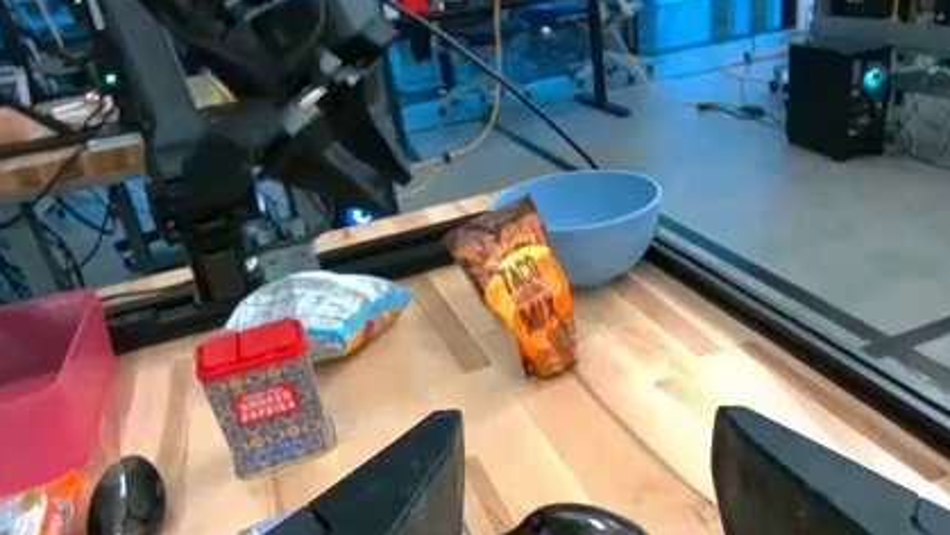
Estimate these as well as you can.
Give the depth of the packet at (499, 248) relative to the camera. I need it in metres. 0.510
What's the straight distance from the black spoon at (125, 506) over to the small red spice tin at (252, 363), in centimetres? 10.8
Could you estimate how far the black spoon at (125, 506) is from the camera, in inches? 16.7
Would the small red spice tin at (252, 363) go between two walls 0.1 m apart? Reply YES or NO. YES
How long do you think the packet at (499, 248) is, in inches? 4.8
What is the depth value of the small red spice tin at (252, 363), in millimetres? 440
